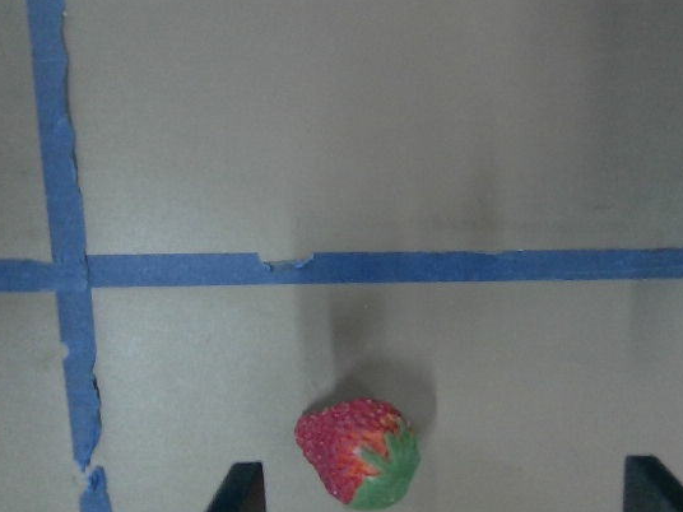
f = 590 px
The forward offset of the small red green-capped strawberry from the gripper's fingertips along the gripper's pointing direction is 0.005 m.
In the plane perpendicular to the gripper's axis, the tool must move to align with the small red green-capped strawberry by 0.023 m left and 0.006 m up.
